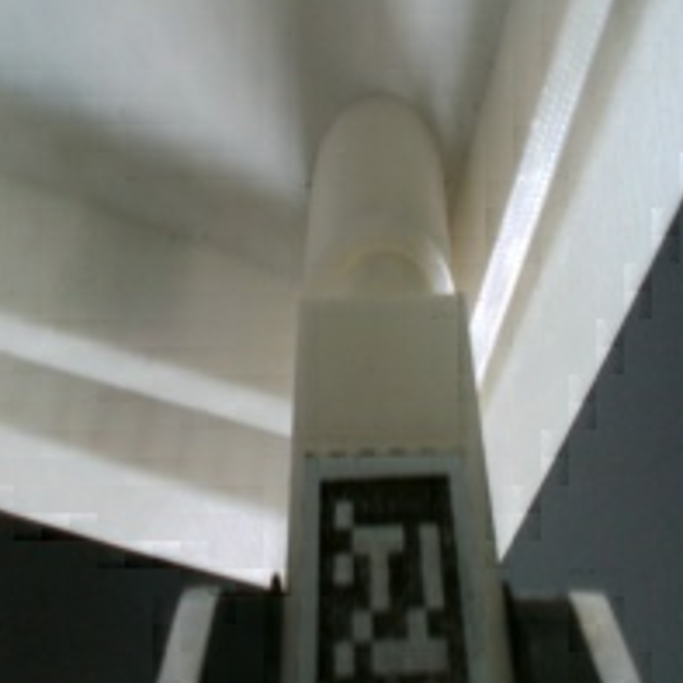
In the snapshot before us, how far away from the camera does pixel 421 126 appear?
4.96 inches

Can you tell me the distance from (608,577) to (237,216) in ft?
0.520

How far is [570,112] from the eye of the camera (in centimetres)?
9.9

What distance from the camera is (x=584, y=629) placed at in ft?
0.241

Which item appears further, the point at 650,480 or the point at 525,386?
the point at 650,480

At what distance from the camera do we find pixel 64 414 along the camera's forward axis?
0.135 metres

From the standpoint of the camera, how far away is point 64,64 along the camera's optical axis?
4.85 inches

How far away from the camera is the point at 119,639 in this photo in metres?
0.225

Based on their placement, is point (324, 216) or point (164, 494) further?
point (164, 494)

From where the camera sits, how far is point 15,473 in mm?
138

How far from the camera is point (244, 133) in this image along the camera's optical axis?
129mm

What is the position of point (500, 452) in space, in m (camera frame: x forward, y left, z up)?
(0.134, -0.039, -0.015)

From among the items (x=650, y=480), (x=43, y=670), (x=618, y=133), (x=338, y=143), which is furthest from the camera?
(x=43, y=670)

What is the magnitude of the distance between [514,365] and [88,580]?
167mm

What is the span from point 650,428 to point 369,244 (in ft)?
0.385

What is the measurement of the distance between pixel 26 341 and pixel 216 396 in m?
0.040

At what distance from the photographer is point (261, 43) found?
121mm

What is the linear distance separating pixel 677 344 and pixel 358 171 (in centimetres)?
10.6

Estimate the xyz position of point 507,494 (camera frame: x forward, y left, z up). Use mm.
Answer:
(139, -42, -22)

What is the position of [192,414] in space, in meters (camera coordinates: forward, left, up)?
(0.142, 0.038, -0.011)

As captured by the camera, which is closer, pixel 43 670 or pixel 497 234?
pixel 497 234

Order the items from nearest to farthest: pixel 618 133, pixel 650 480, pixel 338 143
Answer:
pixel 618 133
pixel 338 143
pixel 650 480
